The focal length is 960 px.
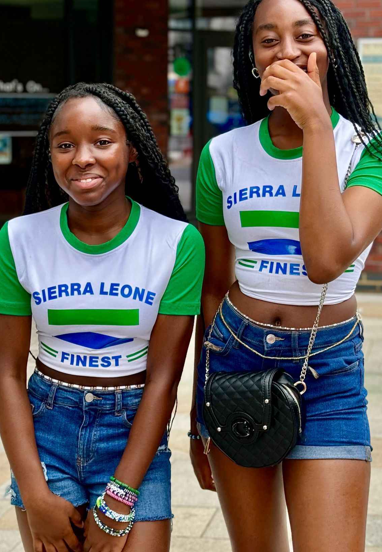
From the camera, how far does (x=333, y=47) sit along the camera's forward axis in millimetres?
2474

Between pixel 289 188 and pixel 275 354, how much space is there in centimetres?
42

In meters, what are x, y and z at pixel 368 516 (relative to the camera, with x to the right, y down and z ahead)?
(0.78, 1.05, 4.20)

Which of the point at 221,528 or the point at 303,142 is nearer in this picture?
the point at 303,142

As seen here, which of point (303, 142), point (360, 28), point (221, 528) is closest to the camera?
point (303, 142)

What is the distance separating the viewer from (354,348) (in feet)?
8.13

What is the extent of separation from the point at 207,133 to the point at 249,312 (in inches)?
467

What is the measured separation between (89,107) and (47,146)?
0.29 metres

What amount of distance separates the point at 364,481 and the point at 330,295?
18.7 inches

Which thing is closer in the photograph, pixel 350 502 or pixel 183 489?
pixel 350 502

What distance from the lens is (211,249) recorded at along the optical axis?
2.72 meters

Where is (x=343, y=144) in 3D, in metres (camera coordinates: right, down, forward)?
(0.39, -0.34, 2.46)

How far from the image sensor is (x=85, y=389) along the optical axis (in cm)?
244

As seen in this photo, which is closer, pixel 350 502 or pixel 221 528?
pixel 350 502

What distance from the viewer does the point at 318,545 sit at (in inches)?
92.4

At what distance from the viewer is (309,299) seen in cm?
244

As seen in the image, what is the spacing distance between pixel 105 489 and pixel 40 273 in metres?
0.57

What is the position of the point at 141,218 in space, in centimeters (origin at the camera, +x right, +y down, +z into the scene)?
(-13, -15, 256)

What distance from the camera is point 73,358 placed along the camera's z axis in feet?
8.04

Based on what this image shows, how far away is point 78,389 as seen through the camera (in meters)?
2.44

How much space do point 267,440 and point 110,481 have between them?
15.9 inches

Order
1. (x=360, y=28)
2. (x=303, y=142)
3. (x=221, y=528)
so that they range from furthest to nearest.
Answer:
(x=360, y=28), (x=221, y=528), (x=303, y=142)

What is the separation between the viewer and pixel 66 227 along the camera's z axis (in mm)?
2545
